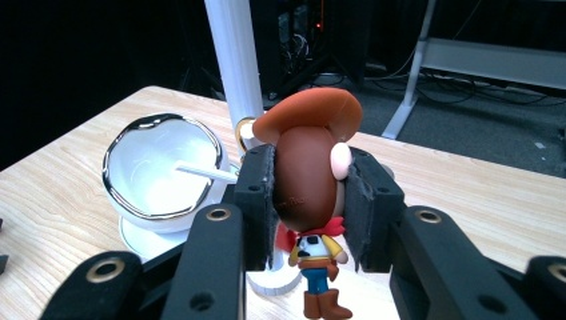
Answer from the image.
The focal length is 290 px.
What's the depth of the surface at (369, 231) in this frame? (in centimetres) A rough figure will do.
8 centimetres.
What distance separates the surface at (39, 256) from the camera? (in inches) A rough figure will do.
14 inches, roughly.
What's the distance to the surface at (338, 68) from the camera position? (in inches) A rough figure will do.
It's roughly 74 inches from the lens.
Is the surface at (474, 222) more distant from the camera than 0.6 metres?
No
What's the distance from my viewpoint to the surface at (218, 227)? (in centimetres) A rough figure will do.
Approximately 7 centimetres.
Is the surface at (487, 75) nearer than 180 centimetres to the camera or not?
Yes
